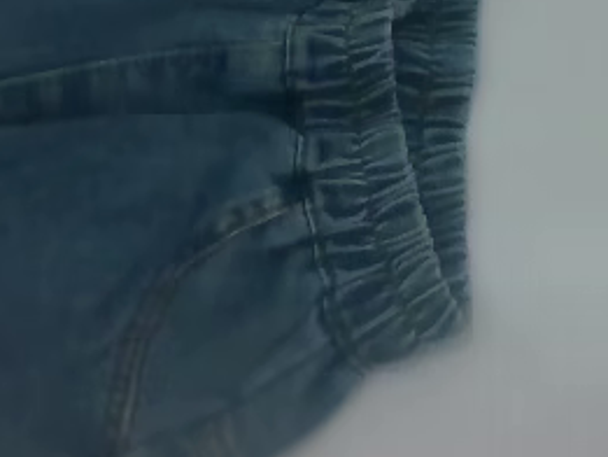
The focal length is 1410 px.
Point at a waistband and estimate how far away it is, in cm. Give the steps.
Position in the image: (390, 124)
Edges: (300, 115), (465, 124)
Apparent size = √((465 - 300)² + (124 - 115)²) = 165 px
True size ≈ 6.4 cm
Depth = focal length · true size / apparent size = 1410 · 6.4 / 165 = 54.7 cm
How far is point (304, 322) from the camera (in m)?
0.490
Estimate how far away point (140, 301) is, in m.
0.500
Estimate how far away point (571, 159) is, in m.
0.533
